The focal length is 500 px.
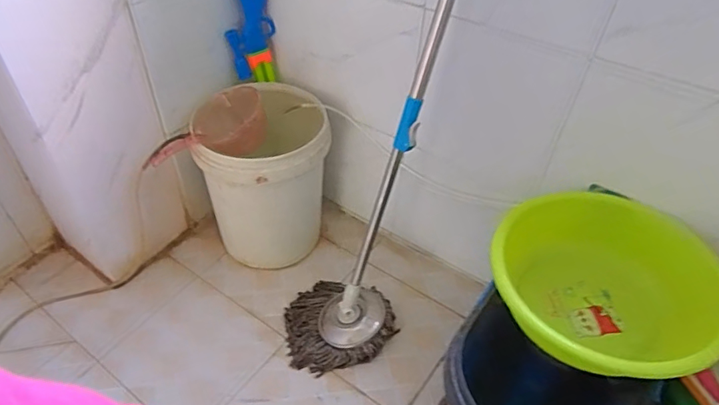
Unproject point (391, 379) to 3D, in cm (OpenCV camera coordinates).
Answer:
(6.7, 38.0, 106.1)

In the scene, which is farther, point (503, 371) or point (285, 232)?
point (285, 232)

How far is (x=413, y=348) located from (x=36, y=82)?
40.22 inches

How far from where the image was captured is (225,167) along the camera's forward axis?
101.2 cm

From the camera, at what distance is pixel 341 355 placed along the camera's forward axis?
1.06m

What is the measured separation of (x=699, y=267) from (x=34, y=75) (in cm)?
132.7

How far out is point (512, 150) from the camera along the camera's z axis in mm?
996

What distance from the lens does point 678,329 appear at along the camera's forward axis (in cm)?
83.2

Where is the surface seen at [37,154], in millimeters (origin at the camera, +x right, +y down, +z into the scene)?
(-763, -114, 1122)

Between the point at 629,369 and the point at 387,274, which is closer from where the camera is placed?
the point at 629,369

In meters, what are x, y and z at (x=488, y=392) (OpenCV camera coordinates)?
(0.267, 0.398, 1.049)

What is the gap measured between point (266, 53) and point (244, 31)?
70 mm

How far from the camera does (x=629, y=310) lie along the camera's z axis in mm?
878

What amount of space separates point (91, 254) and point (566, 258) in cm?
116.1

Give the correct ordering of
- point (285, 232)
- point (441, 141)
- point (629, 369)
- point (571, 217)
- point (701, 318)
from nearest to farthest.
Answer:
point (629, 369) → point (701, 318) → point (571, 217) → point (441, 141) → point (285, 232)

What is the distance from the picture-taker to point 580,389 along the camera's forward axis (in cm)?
97.7

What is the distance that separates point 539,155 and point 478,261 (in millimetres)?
382

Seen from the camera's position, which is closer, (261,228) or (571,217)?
(571,217)

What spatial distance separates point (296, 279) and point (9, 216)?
2.328 feet

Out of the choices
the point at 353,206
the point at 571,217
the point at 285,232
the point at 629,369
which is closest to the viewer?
the point at 629,369

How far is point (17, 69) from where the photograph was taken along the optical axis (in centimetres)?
103.5

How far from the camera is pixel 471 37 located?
89.3cm

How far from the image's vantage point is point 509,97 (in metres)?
0.94
